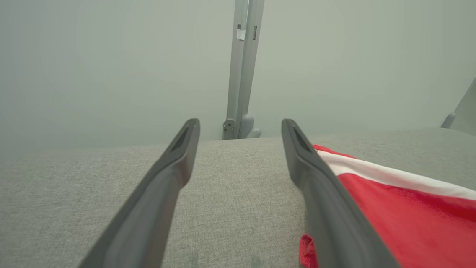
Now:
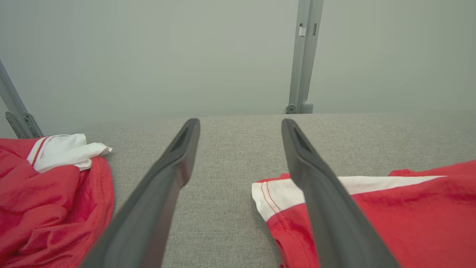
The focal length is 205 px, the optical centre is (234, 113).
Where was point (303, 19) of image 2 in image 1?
[241, 20]
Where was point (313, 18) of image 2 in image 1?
[253, 19]
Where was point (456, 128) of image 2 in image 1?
[409, 158]
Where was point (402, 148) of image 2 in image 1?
hidden
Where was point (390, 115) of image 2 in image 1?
[339, 142]
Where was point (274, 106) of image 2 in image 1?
[211, 122]
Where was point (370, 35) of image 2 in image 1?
[312, 45]
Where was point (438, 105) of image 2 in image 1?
[371, 117]
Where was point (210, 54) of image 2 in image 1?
[121, 54]
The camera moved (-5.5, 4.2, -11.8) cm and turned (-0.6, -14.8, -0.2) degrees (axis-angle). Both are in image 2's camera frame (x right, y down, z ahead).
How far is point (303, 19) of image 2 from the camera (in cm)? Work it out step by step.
In image 1: (241, 20)
Lens distortion: small
With the camera's turn undone = (241, 20) rotated by (0.6, 14.8, 0.2) degrees = (296, 13)
Parallax in x = 296 - 303 = -7 px, too small to triangulate
Estimated depth ~ 58.8 cm
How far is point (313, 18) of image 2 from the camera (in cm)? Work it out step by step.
In image 1: (253, 19)
Lens distortion: small
With the camera's turn undone = (253, 19) rotated by (0.6, 14.8, 0.2) degrees = (310, 11)
Parallax in y = 11 - 18 = -7 px, too small to triangulate
Estimated depth ~ 59.1 cm
